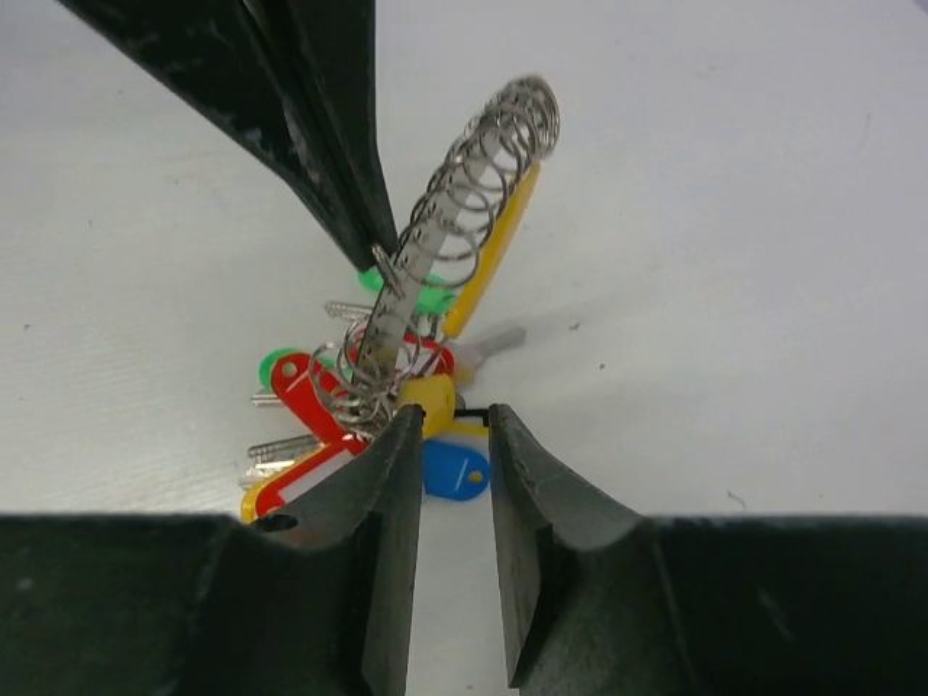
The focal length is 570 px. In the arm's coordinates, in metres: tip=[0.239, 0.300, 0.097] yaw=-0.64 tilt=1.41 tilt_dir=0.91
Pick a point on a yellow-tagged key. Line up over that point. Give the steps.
Yellow-tagged key: pixel (432, 392)
Spot straight below the gripper: (423, 501)
Error right in the image: about -0.001 m
Error up in the image: about 0.034 m
Image right, in the arm's axes = (cos(yaw), sin(yaw)) = (cos(-0.64), sin(-0.64)) = (0.802, -0.597)
Image up, in the arm's axes = (-sin(yaw), cos(yaw)) = (0.597, 0.802)
Move = error right * image right + error up * image up = -0.001 * (0.802, -0.597) + 0.034 * (0.597, 0.802) = (0.019, 0.028) m
Goal = tip + move = (0.239, 0.300) + (0.019, 0.028) = (0.258, 0.328) m
Distance to move = sqrt(0.019^2 + 0.028^2) = 0.034 m
Lined up before moving (within 0.02 m)? 0.034 >= 0.02, so no
